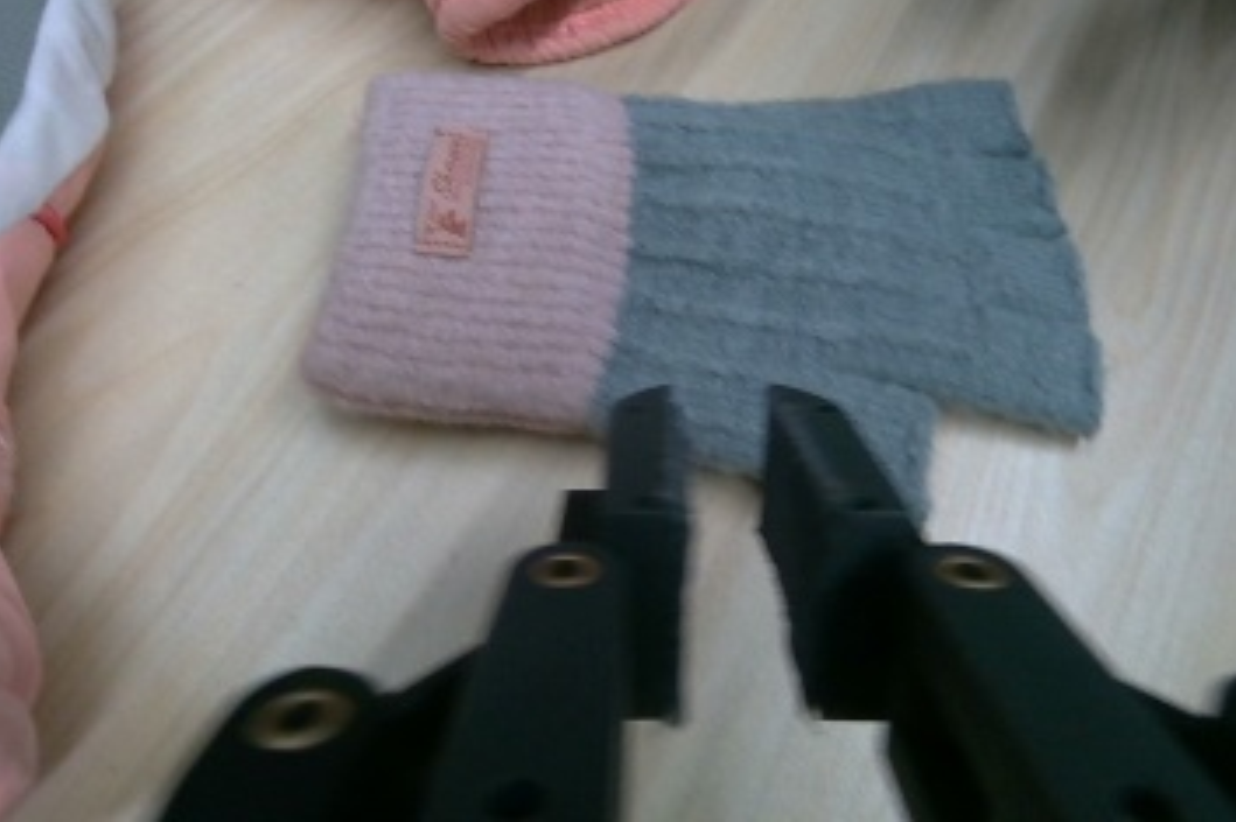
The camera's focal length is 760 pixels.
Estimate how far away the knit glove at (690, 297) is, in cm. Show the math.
Physical size: about 15.4 cm
Edge pixels: (328, 293), (1084, 302)
Size in pixels = sqrt((1084 - 328)^2 + (302 - 293)^2) = 756 px
Depth = focal length * physical size / size in pixels = 760 * 15.4 / 756 = 15.5 cm
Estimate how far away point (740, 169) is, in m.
0.161
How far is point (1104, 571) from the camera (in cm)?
14.6
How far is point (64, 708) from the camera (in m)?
0.120
